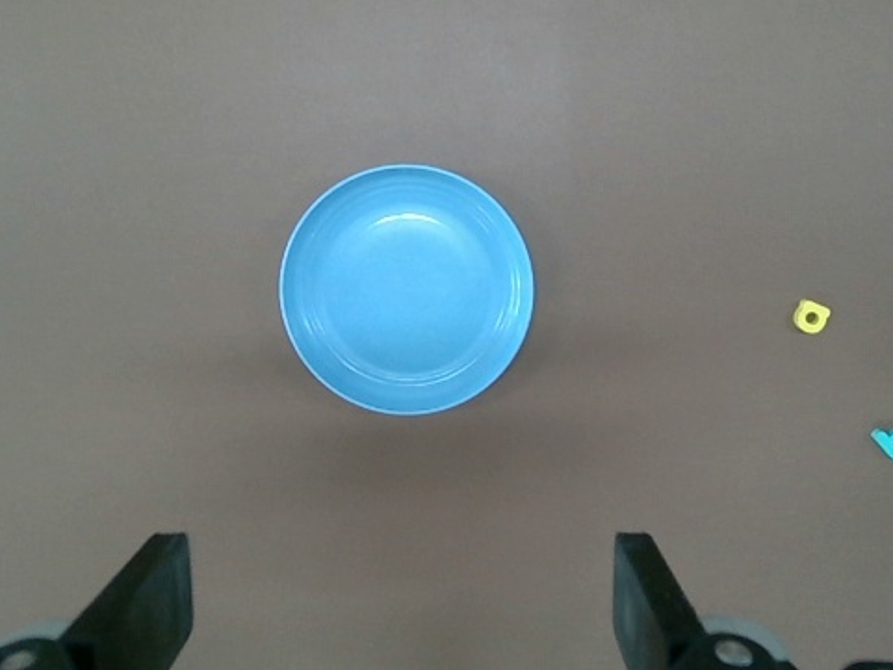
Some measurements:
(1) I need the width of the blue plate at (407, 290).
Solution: around 198 mm
